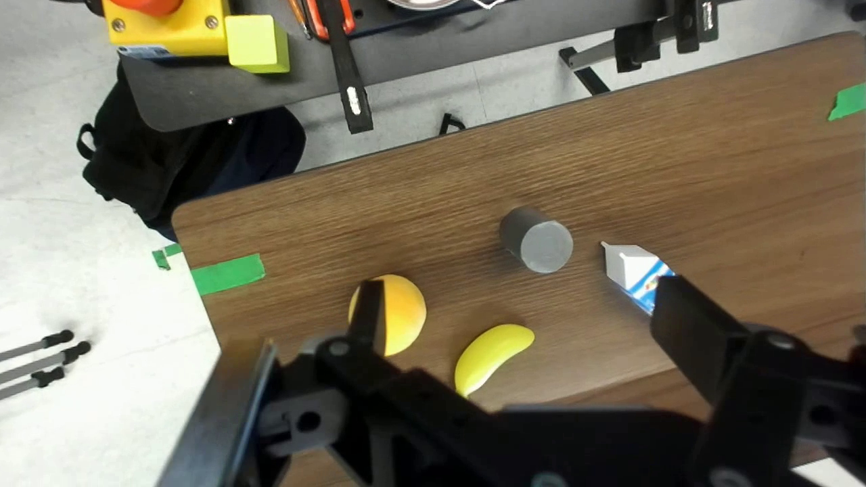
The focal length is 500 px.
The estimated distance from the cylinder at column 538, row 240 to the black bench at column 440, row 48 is 173 mm.
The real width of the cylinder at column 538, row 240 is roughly 41 mm.
